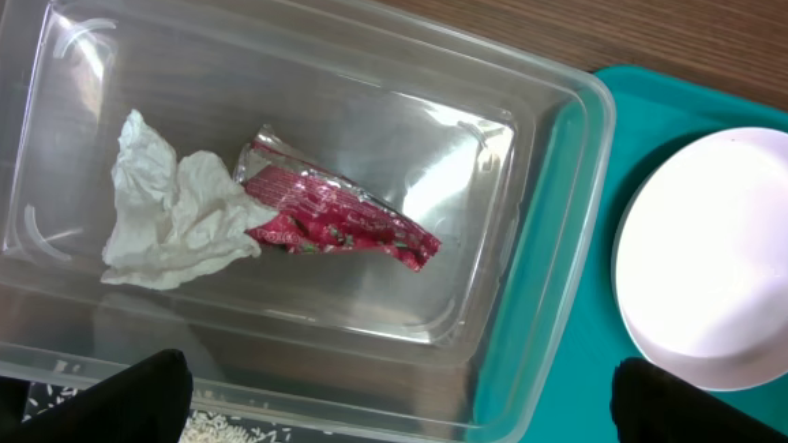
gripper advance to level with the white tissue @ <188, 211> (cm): 14.4
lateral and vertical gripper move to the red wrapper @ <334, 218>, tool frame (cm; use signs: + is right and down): (-4.0, 4.2)
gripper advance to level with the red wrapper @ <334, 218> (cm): 16.2
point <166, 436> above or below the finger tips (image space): below
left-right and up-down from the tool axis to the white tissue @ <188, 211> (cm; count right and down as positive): (-11.6, 3.0)
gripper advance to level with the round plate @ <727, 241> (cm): 20.9
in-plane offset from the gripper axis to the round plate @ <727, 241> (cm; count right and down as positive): (23.5, 8.4)
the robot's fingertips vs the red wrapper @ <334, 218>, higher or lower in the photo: lower
